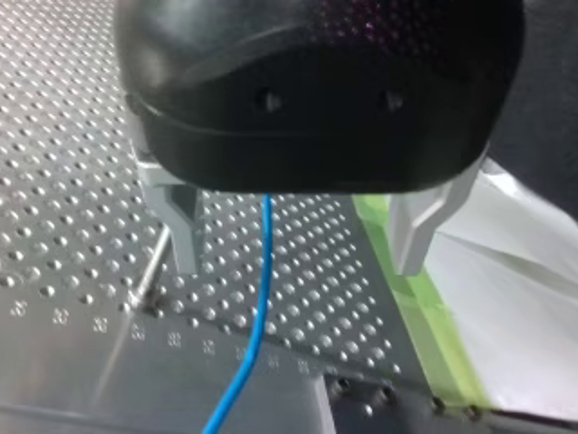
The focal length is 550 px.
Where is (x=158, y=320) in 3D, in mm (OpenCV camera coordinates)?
(-73, 58, 299)

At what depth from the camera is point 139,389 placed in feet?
0.854

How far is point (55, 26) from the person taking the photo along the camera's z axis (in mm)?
523

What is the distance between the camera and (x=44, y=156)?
36.4 cm

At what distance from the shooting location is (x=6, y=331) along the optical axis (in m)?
0.251

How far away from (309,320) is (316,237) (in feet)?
0.325

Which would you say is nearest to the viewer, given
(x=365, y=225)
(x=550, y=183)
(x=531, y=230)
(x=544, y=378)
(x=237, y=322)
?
(x=237, y=322)

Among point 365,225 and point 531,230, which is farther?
point 531,230

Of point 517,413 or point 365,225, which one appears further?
point 365,225

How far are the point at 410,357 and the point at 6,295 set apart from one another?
0.256 metres

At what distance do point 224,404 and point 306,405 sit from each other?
0.054 meters

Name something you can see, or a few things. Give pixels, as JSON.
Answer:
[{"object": "blue cable", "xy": [266, 264]}]

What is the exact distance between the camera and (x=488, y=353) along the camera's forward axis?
0.427 metres

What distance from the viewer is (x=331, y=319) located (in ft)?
1.212

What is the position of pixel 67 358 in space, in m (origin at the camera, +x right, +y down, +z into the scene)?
(-0.106, 0.068, 0.256)

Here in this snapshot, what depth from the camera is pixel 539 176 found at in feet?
2.741

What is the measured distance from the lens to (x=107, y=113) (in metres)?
0.445

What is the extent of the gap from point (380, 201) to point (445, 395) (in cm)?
22.6
